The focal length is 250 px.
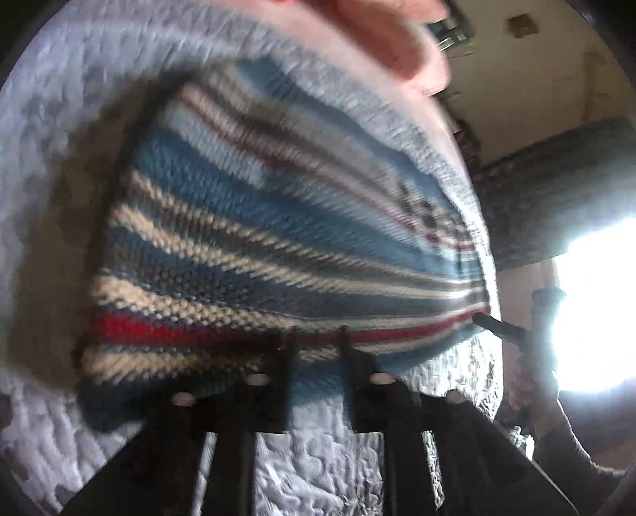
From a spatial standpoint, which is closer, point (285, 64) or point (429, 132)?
point (285, 64)

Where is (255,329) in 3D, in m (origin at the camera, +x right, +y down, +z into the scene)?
(-0.032, 0.030, 0.119)

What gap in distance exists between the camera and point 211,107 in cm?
12.4

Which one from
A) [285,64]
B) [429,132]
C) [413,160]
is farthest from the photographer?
[429,132]

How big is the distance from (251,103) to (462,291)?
1.239 ft

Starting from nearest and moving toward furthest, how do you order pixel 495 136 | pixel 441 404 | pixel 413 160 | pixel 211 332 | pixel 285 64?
pixel 441 404 < pixel 211 332 < pixel 285 64 < pixel 413 160 < pixel 495 136

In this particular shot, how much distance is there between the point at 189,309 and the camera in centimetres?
9.9

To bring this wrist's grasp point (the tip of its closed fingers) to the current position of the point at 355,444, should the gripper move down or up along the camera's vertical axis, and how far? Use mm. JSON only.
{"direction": "down", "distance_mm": 98}

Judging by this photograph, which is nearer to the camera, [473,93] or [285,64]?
[285,64]

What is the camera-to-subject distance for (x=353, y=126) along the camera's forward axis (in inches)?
10.13

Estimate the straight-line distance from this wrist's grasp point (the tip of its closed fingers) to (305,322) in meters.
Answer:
0.015

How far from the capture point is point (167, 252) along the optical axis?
0.312 feet

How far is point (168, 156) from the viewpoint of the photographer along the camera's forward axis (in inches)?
3.91

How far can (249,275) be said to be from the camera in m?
0.125

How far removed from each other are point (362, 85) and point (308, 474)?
20.98 inches

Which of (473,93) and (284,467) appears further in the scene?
(473,93)

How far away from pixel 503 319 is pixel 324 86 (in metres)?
2.532

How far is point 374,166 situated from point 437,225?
137 mm

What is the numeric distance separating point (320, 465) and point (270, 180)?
0.195 m

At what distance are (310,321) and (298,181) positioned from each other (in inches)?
3.78

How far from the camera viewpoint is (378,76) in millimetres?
436

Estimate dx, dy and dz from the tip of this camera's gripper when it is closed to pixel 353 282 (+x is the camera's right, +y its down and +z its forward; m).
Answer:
(0.026, -0.026, 0.049)

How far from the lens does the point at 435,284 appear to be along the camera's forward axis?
273 mm

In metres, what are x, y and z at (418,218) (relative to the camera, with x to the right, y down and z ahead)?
(0.125, -0.064, 0.281)

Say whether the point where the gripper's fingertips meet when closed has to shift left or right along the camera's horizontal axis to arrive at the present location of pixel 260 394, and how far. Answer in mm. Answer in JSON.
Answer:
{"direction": "left", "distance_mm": 19}

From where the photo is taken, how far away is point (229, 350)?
0.350 ft

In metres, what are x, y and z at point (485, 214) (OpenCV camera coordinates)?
(1.753, -0.583, 2.074)
